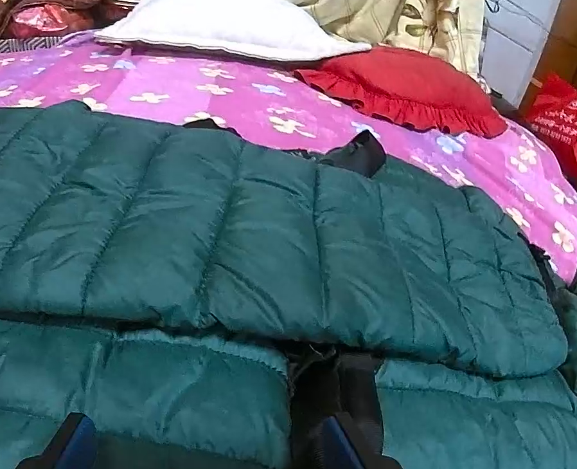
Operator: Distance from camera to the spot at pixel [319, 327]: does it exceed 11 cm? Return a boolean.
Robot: True
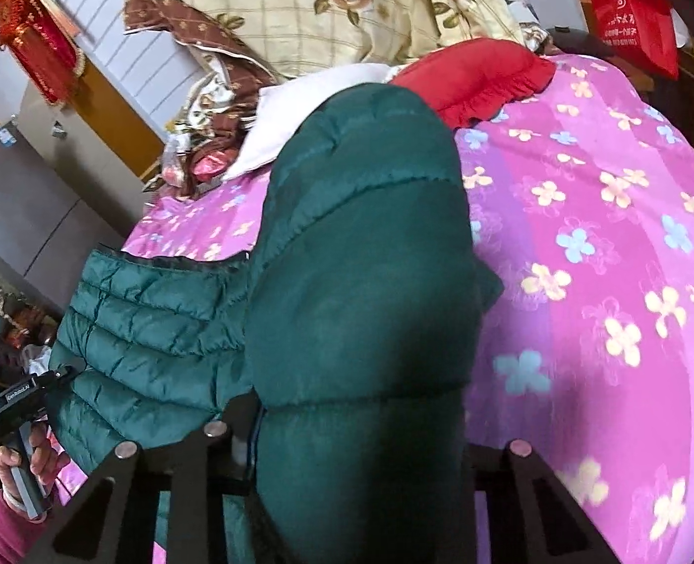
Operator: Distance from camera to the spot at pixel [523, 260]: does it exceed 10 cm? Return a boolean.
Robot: True
